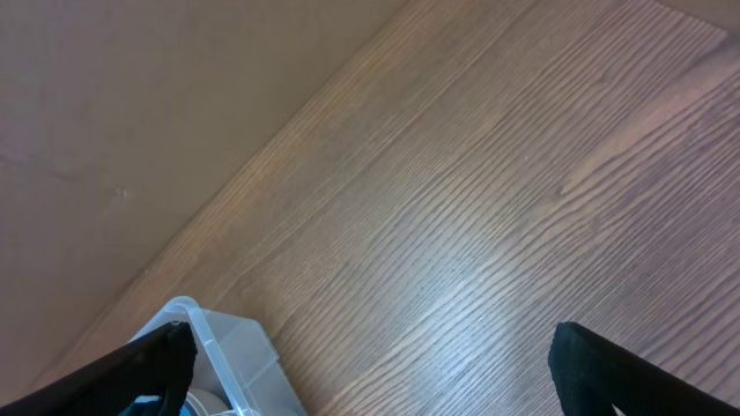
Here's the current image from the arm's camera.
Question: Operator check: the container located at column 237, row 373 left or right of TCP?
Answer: left

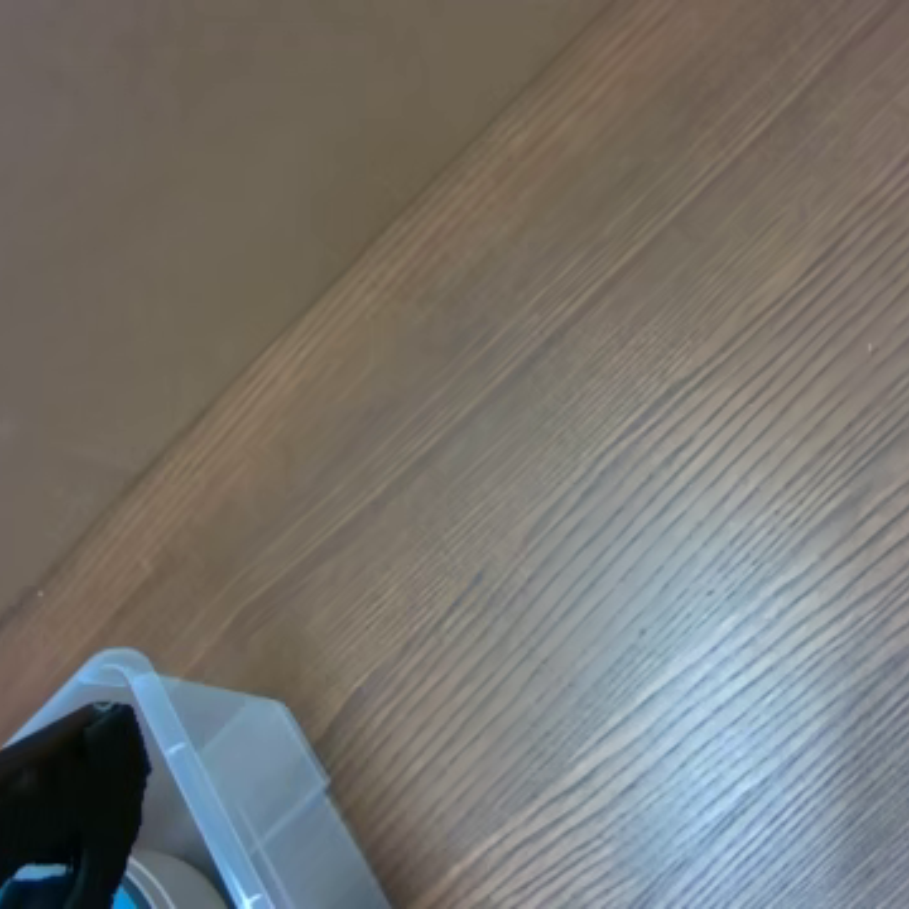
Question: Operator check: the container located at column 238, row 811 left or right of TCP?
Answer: left

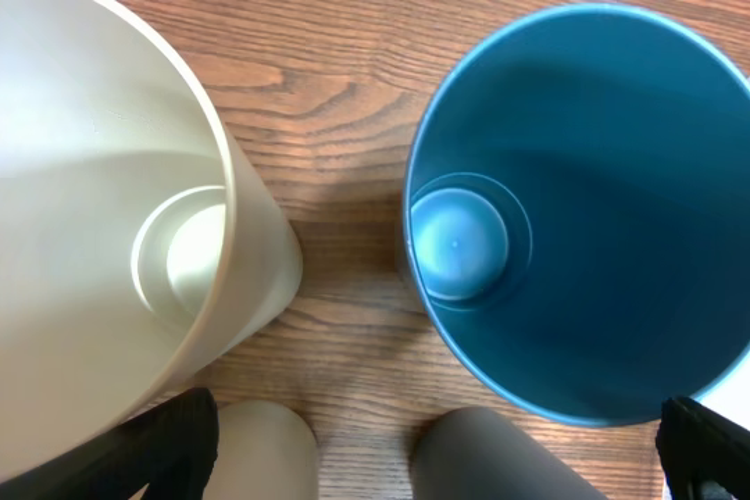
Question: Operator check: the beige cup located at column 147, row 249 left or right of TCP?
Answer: left

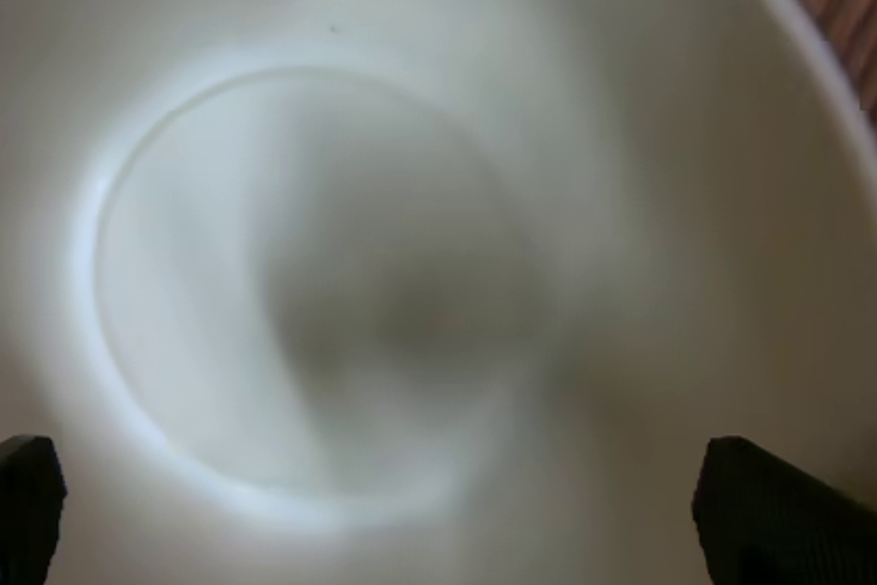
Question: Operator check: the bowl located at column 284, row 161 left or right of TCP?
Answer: left

